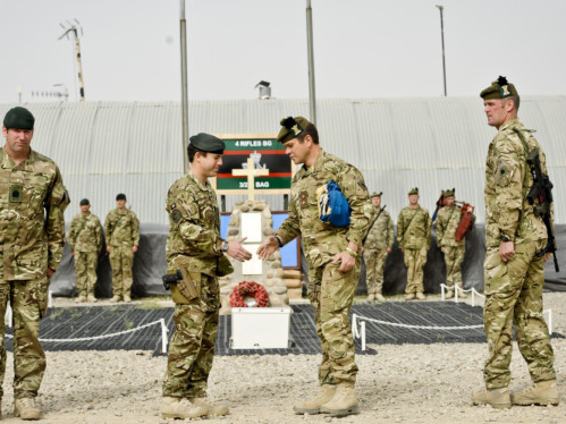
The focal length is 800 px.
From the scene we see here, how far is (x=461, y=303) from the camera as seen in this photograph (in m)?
14.5

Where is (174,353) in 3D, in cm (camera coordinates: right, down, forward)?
(-78, 101, 576)

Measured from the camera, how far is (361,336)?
32.0 feet

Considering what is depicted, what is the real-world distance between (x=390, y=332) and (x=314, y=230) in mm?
5219

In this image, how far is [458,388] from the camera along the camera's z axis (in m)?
6.76

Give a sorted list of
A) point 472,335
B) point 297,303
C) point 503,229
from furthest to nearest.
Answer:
point 297,303
point 472,335
point 503,229

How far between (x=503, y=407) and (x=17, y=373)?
357 cm

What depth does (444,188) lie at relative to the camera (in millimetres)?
22448

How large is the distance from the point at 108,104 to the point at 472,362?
1893 centimetres

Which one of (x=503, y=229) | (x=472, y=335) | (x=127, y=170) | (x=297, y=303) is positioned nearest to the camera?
(x=503, y=229)

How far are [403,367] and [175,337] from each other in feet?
10.3

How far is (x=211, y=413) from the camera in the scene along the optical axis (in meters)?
5.79

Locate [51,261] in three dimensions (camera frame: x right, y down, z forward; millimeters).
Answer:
(-1783, 380, 6183)

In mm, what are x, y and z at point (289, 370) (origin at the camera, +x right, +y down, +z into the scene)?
(69, 1604, 8131)

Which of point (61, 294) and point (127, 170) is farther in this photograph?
point (127, 170)

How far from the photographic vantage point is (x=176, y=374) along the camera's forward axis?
5.74 meters

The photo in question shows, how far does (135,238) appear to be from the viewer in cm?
1773

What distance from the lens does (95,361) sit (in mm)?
8932

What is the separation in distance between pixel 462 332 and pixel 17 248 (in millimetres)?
6565

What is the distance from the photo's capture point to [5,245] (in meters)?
5.91

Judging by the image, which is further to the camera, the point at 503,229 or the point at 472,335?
the point at 472,335

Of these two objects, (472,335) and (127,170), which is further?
(127,170)

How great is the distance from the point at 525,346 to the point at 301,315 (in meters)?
7.49
